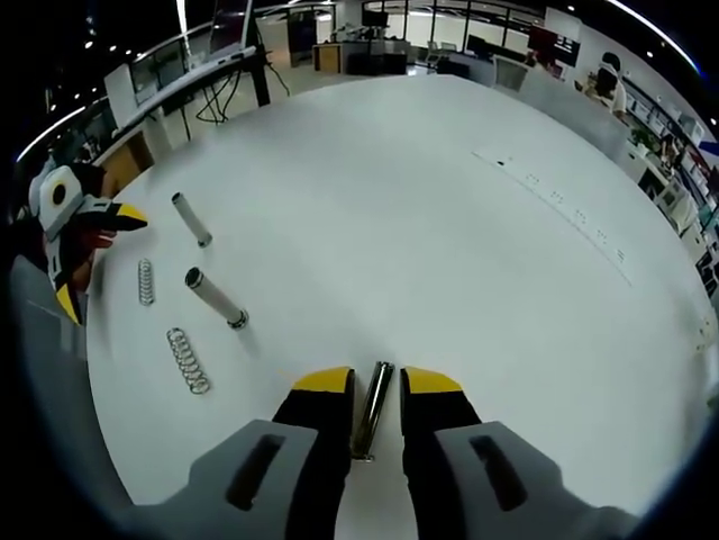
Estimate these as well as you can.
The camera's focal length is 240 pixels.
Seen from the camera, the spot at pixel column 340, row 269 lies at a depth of 7 in.
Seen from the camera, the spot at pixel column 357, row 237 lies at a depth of 7 in.
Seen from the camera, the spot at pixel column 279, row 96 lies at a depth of 100 in.
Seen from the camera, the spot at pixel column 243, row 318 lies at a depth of 6 in.
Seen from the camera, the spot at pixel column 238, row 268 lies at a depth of 7 in.
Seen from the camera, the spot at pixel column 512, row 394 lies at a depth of 5 in.
